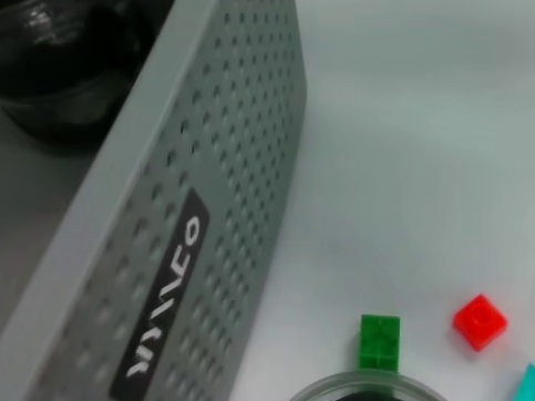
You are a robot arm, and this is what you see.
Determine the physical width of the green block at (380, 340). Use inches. 0.6
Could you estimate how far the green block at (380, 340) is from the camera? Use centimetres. 26.4
